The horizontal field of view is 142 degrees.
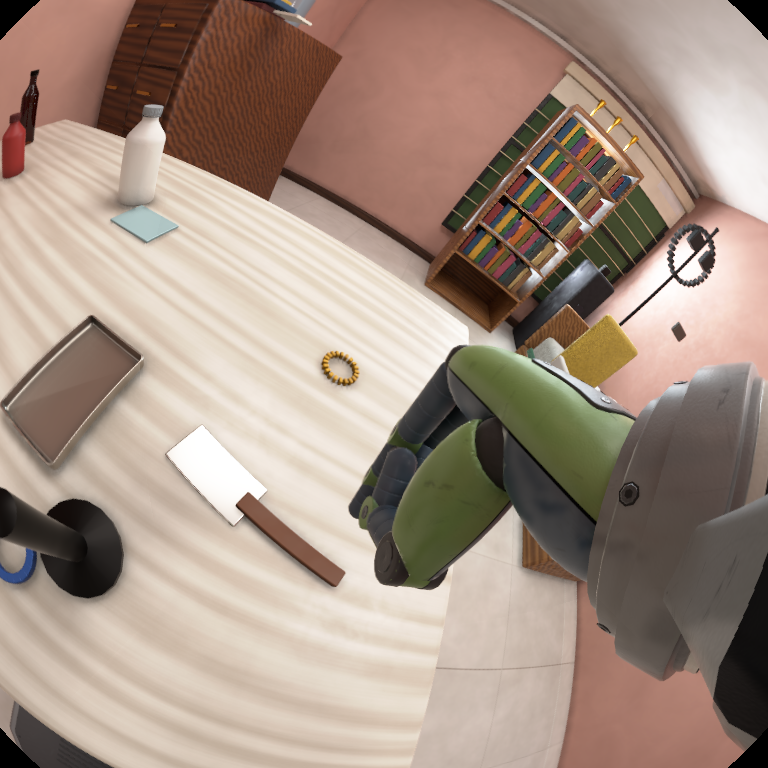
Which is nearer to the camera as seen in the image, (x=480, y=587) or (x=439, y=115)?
(x=480, y=587)

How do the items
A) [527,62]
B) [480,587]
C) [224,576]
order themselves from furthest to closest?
1. [527,62]
2. [480,587]
3. [224,576]

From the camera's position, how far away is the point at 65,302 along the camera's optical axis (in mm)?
268

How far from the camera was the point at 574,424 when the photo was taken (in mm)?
58

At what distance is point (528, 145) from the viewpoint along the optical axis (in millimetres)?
2063

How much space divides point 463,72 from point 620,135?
162.6cm

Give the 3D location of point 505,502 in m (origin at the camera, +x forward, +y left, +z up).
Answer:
(0.076, -0.033, -0.032)

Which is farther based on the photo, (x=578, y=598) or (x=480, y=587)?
(x=578, y=598)

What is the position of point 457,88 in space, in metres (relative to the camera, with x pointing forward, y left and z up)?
(1.926, -0.693, 2.787)

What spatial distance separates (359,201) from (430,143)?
996 millimetres

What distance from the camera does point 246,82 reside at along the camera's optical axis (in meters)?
0.912

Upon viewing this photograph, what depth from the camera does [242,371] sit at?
0.391 metres

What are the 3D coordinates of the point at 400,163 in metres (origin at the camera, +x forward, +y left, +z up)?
(2.592, -0.167, 2.229)

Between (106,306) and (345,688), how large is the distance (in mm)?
573

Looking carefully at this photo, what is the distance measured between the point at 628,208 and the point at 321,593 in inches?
150.06

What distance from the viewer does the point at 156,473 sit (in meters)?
0.258

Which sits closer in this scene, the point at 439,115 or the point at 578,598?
the point at 578,598

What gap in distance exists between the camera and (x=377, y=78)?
6.505 feet

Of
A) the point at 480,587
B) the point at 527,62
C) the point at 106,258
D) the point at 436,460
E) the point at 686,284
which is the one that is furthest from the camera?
the point at 527,62

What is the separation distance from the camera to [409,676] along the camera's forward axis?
253mm

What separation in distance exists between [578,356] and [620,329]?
304 millimetres

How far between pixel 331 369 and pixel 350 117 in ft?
10.689

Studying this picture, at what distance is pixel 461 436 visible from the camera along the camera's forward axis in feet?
0.271
